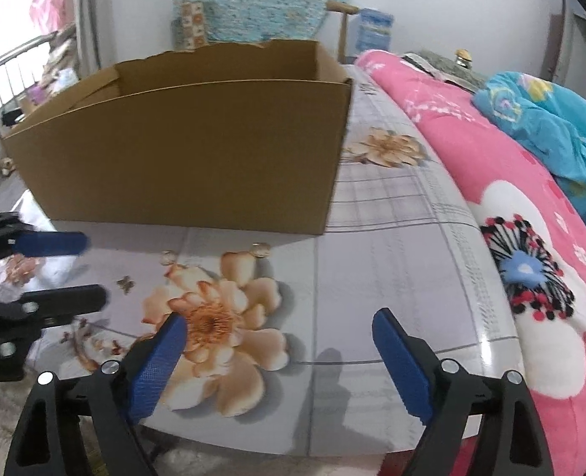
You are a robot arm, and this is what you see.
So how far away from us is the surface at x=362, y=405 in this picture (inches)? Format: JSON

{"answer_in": 4.4}

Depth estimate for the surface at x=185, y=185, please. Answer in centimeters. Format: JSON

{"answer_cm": 15.8}

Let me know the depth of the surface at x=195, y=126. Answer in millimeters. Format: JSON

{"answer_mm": 123}

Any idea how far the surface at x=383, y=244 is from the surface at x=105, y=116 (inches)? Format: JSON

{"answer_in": 8.0}

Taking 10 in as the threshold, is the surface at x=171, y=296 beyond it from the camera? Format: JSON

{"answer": false}

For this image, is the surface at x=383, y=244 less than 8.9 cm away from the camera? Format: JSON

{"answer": false}

